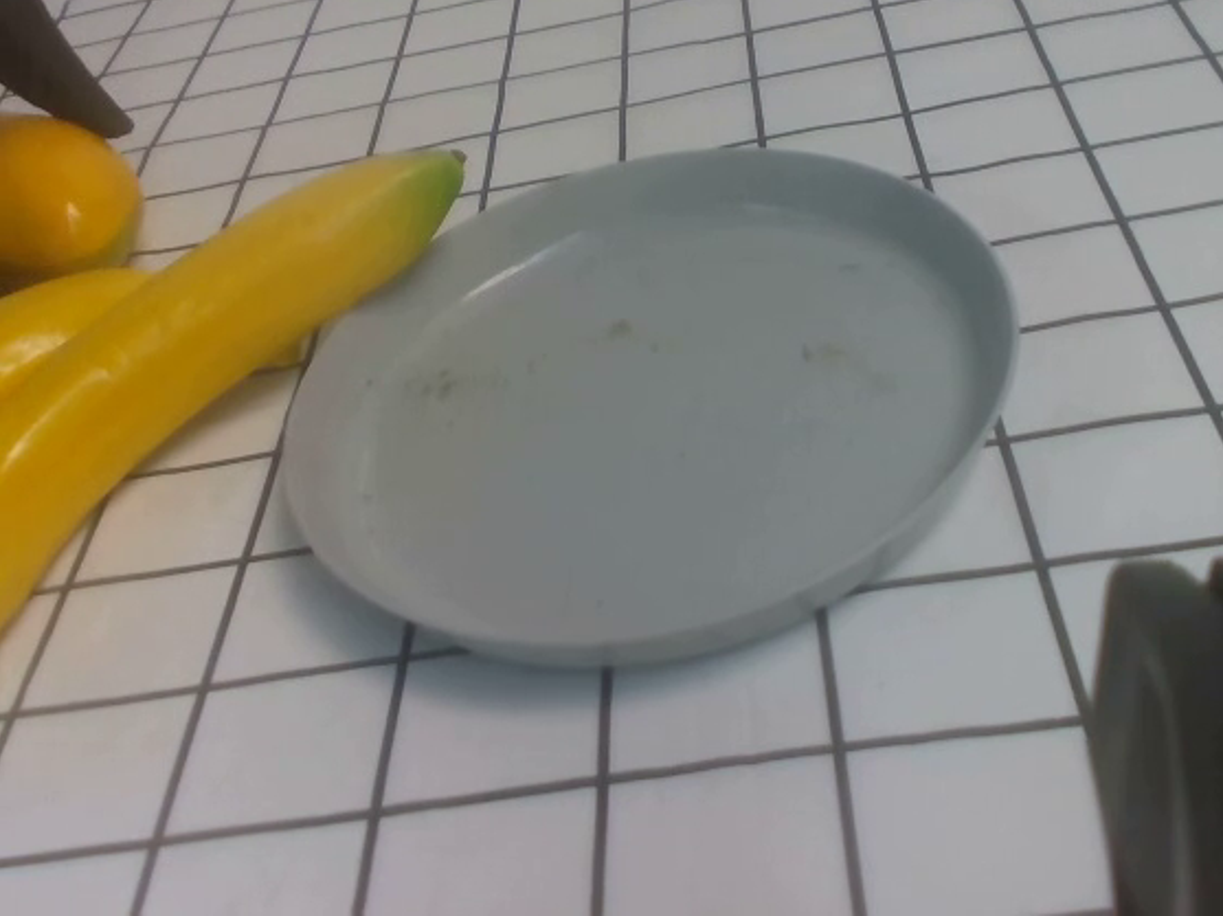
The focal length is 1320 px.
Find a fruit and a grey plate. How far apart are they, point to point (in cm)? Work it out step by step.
Fruit: at (332, 240), depth ~ 36.6 cm
Grey plate: at (679, 389), depth ~ 34.2 cm
Difference in the image plane ~ 10.5 cm
Depth difference = 36.6 - 34.2 = 2.4 cm
Total distance = sqrt(difference in the image plane**2 + depth difference**2) = sqrt(10.5**2 + 2.4**2) = 10.8 cm
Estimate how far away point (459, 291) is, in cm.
38.8
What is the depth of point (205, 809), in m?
0.276
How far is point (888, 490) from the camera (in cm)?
30.0
